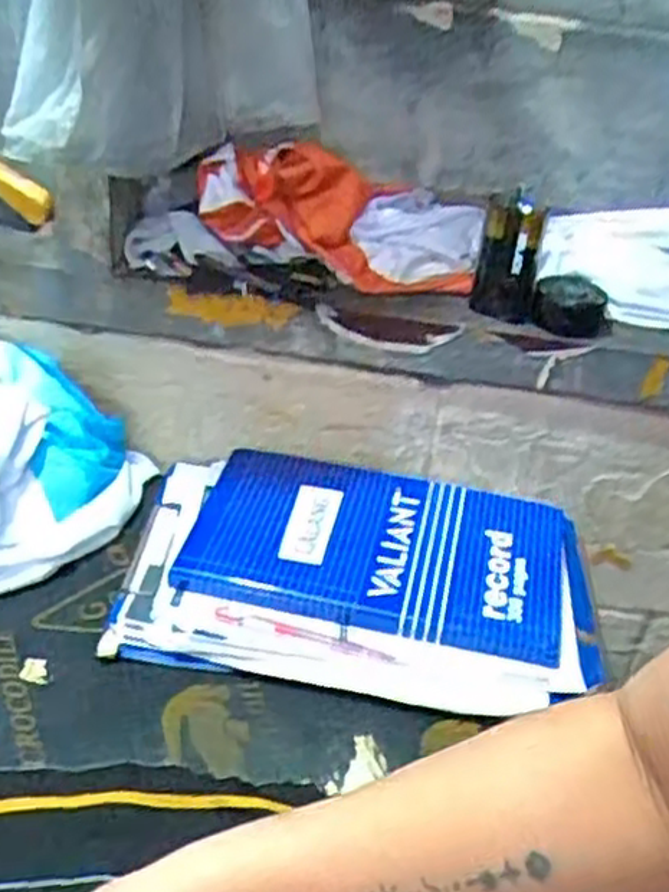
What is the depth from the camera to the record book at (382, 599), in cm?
74.0
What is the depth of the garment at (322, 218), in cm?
76.2
